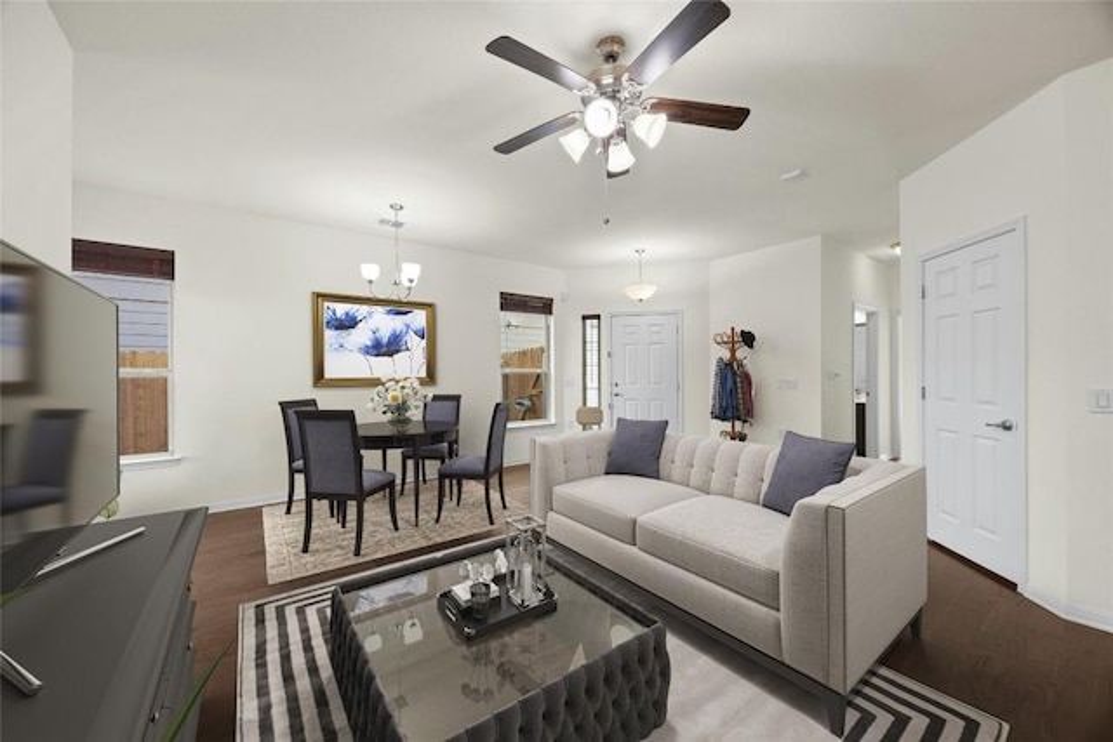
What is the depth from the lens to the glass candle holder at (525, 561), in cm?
190.2
